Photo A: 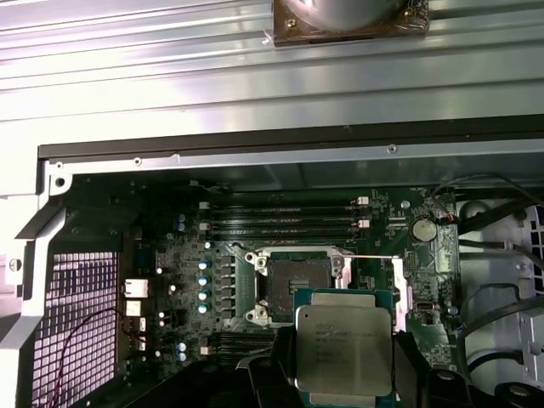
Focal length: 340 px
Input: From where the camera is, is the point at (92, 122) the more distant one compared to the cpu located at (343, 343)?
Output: yes
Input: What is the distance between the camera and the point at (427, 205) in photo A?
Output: 30 cm
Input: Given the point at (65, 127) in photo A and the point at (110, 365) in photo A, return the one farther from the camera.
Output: the point at (65, 127) in photo A
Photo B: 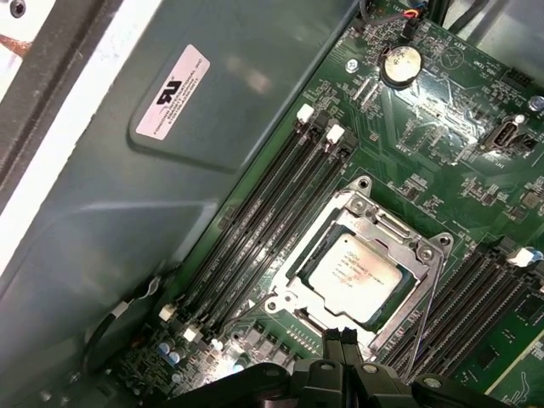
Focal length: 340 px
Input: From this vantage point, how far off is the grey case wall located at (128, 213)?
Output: 13 cm
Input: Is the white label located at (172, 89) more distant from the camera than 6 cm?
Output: yes
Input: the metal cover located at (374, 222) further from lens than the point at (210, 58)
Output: yes
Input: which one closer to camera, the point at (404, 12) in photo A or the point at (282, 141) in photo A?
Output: the point at (282, 141) in photo A
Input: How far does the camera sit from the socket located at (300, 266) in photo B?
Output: 20 cm
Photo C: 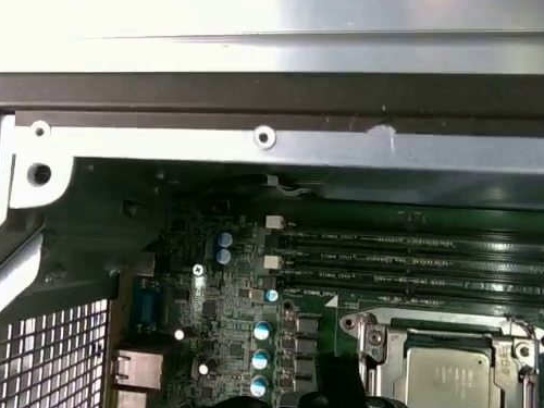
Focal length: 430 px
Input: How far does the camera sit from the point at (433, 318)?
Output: 22 cm
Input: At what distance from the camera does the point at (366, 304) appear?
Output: 23 cm
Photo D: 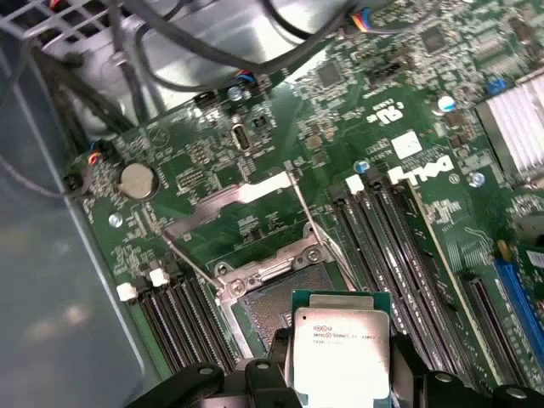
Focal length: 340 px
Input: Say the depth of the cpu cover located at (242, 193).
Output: 19 cm
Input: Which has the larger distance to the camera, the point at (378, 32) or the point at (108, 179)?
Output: the point at (108, 179)
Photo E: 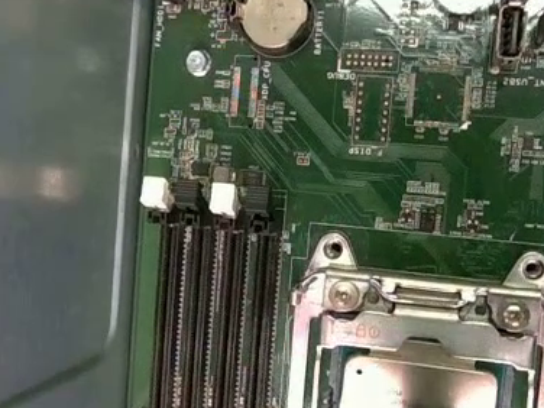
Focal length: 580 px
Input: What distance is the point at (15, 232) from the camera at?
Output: 13 cm
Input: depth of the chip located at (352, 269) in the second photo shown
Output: 19 cm
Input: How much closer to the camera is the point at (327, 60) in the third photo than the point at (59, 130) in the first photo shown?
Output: 14 cm
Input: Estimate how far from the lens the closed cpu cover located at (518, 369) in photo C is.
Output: 21 cm
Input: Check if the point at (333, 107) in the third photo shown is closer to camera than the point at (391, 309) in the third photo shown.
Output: yes
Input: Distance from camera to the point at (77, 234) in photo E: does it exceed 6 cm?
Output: yes
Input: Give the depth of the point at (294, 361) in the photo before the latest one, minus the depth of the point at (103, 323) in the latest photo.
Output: -3 cm
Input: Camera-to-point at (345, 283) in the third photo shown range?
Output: 23 cm
